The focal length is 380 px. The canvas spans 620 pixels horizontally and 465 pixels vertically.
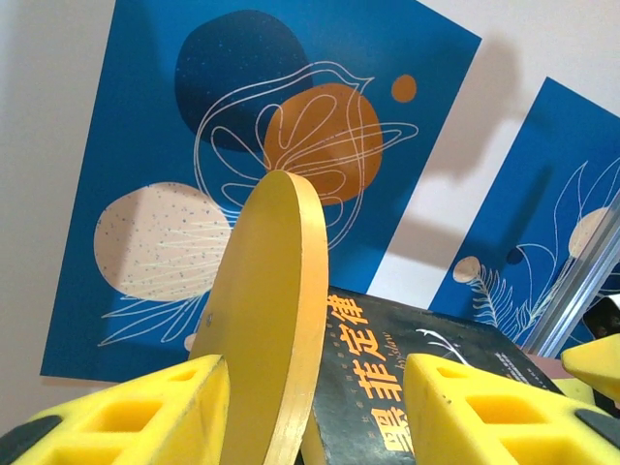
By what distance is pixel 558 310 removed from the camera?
699 mm

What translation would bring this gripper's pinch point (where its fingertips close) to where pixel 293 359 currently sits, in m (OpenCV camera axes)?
(-0.008, 0.011, 0.044)

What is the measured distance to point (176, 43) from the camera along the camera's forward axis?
407mm

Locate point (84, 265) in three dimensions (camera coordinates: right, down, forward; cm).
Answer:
(-28.2, 4.2, 47.2)

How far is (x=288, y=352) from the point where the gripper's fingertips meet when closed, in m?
0.049

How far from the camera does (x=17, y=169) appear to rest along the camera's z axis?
41.4cm

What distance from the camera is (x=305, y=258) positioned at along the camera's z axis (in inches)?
6.02

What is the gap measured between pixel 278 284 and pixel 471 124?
47.0 centimetres

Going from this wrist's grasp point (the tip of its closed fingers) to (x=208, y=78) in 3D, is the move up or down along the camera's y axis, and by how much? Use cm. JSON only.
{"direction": "up", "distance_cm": 20.8}

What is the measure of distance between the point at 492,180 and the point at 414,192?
0.132 metres

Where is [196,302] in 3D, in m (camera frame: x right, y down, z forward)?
(-0.159, 0.099, 0.530)

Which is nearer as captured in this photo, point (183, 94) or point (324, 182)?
point (183, 94)

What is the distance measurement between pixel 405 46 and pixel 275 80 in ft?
0.555

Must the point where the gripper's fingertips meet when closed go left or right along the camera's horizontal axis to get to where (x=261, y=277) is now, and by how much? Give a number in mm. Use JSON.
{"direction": "left", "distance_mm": 27}

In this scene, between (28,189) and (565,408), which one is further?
(28,189)

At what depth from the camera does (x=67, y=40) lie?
1.252 feet

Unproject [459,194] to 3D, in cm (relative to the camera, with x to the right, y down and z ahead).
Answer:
(22.4, -5.7, 57.2)

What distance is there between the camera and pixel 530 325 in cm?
72.5

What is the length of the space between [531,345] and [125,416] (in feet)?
2.704

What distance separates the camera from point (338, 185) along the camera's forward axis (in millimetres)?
518

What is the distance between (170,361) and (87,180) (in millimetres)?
281

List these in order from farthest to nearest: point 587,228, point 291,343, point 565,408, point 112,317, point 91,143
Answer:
point 587,228 → point 112,317 → point 91,143 → point 291,343 → point 565,408

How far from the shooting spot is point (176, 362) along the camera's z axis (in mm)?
558

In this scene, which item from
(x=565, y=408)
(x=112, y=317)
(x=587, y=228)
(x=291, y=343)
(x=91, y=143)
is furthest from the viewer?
(x=587, y=228)

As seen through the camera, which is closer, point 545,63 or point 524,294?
point 545,63

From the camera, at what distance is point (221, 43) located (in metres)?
0.418

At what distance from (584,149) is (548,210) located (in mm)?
107
